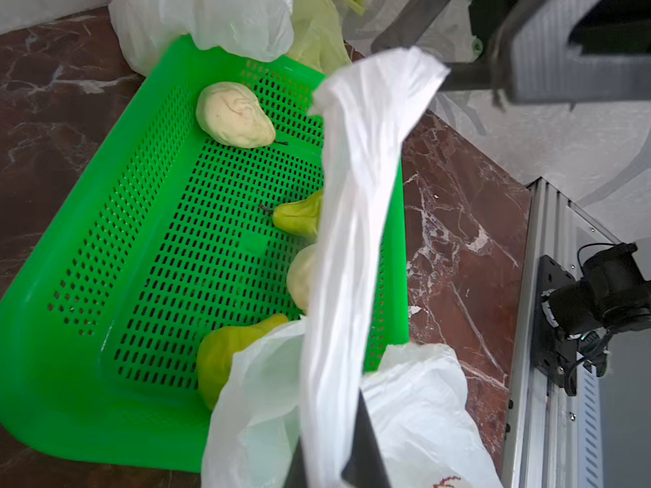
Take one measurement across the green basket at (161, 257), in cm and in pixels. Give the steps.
Physical size: about 38.3 cm
Edge pixels: (54, 455), (305, 67)
Apparent size = sqrt((305 - 54)^2 + (455 - 67)^2) = 462 px
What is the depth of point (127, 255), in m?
0.300
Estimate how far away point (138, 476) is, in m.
0.246
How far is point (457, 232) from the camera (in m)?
0.530
